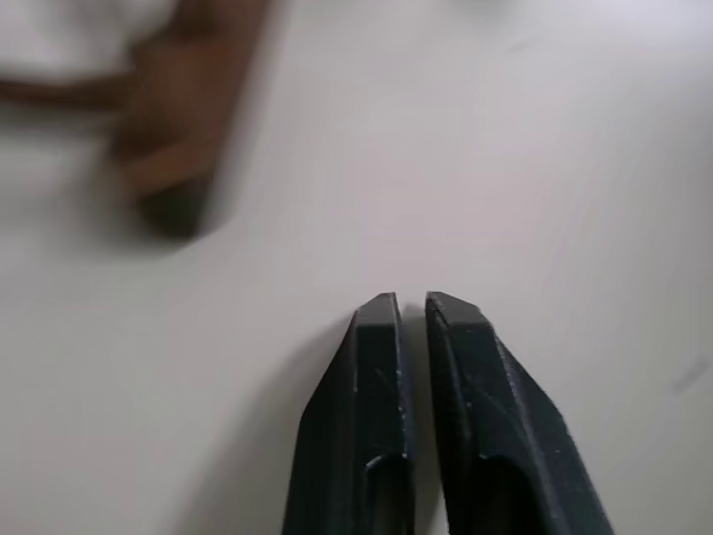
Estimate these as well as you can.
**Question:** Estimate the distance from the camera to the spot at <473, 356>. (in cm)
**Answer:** Estimated at 7 centimetres.

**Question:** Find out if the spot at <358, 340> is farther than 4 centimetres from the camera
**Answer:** Yes.

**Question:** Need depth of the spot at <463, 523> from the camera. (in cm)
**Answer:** Depth: 6 centimetres.

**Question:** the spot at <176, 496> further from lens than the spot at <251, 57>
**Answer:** No.

